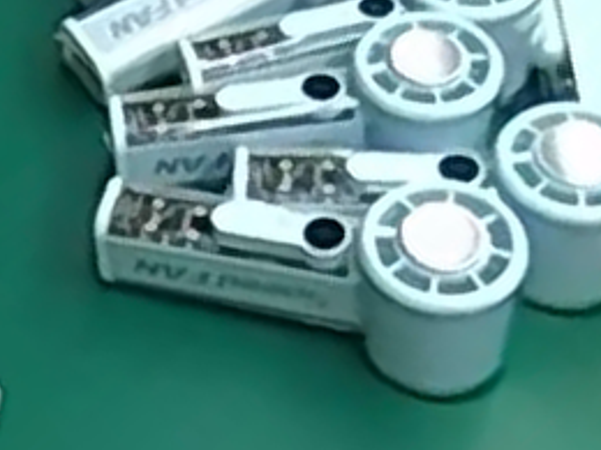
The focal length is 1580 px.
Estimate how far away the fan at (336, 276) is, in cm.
59.5
